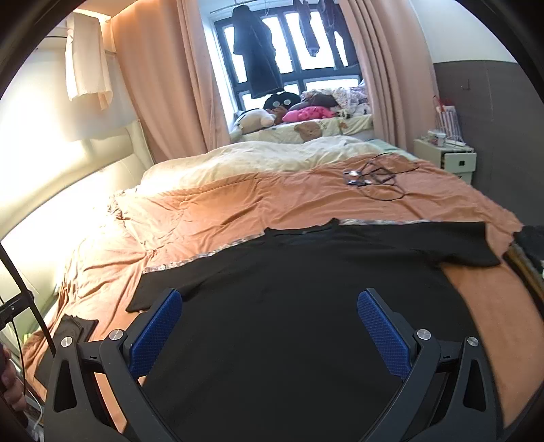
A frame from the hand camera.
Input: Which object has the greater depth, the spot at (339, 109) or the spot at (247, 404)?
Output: spot at (339, 109)
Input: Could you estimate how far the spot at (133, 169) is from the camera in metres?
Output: 1.36
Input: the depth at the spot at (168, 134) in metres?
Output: 1.51
